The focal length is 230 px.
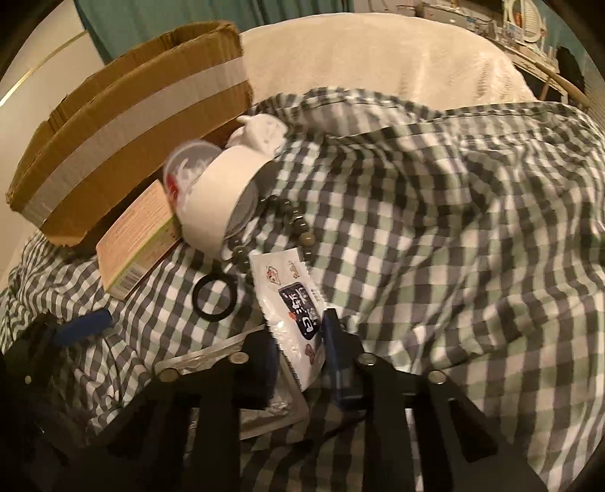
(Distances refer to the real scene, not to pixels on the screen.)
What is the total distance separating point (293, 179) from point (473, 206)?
14.3 centimetres

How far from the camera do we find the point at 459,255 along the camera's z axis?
0.336 ft

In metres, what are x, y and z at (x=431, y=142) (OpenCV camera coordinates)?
(0.081, -0.070, 0.118)

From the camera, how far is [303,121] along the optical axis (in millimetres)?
198

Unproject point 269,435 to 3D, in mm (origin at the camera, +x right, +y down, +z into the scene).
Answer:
(-19, 104, 103)

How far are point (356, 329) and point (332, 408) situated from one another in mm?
48

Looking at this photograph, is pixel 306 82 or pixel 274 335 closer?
pixel 274 335

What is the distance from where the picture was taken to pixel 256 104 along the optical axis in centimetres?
23.1

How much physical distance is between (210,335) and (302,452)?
0.101m

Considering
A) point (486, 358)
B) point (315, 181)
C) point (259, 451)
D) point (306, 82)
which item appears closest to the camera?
point (486, 358)

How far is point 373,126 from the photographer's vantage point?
17.1cm

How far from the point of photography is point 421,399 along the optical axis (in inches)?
2.41

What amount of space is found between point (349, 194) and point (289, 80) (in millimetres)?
228

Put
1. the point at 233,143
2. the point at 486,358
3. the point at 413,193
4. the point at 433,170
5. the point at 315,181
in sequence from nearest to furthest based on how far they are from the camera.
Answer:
the point at 486,358 → the point at 433,170 → the point at 413,193 → the point at 315,181 → the point at 233,143

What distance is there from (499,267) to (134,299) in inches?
11.22

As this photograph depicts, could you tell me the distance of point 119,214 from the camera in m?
0.191

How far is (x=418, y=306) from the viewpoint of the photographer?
0.106 meters

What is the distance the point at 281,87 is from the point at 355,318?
30.4 centimetres

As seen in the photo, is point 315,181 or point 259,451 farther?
point 315,181

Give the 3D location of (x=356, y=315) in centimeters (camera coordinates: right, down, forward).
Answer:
(3.3, 3.8, 14.0)

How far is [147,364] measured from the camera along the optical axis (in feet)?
0.468

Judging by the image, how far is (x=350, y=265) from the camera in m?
0.154

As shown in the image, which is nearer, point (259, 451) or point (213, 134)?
point (259, 451)
